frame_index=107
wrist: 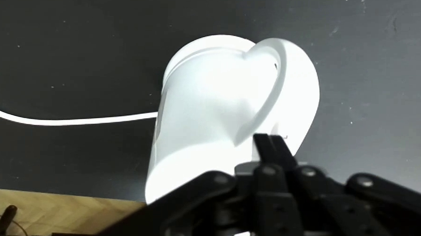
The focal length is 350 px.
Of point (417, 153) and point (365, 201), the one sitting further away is point (417, 153).
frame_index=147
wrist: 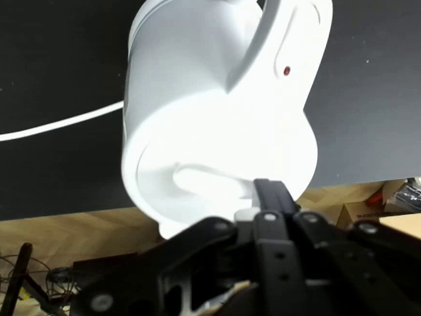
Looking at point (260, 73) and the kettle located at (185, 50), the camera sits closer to point (260, 73).
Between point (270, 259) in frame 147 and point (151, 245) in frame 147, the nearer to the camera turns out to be point (270, 259) in frame 147.
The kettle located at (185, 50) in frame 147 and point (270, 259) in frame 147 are 15.5 cm apart.
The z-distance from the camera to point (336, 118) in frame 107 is 45.1 cm.
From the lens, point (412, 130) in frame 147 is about 46.2 cm away.
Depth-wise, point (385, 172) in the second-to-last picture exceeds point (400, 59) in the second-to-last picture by 11.4 cm.
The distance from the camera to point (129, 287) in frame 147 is 9.0 cm.
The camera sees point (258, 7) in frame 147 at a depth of 29.3 cm.
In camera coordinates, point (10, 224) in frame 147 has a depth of 169.5 cm.
